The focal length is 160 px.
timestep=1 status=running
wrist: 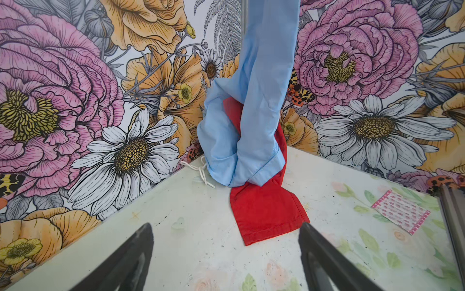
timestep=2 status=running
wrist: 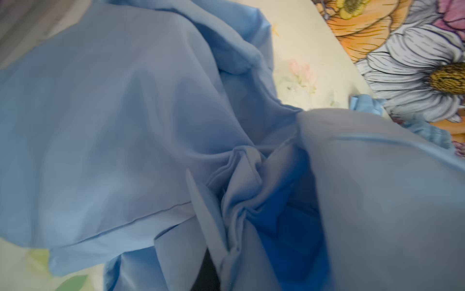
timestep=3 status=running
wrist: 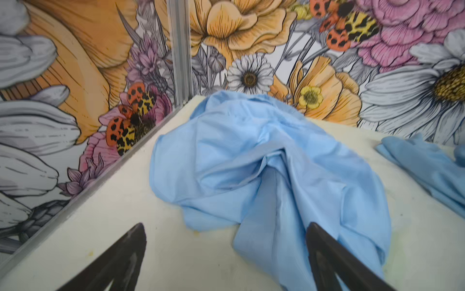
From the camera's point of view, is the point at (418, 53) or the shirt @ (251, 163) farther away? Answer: The more distant is the point at (418, 53).
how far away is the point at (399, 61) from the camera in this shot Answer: Somewhere near 0.347 m.
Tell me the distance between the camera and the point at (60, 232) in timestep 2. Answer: About 0.127 m.
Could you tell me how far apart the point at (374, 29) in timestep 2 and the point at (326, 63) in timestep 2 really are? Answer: Estimated: 0.124 m.
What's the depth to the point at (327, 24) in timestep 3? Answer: Estimated at 0.349 m.
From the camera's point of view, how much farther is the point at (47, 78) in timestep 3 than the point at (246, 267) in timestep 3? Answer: Something like 0.027 m.
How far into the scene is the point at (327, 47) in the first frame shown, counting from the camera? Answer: Approximately 0.559 m.
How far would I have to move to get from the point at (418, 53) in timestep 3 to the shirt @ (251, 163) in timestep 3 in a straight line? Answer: Somewhere around 0.435 m.
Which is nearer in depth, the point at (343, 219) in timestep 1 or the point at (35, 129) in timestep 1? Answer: Looks like the point at (35, 129) in timestep 1.
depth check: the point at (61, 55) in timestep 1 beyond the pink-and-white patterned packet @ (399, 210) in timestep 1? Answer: no
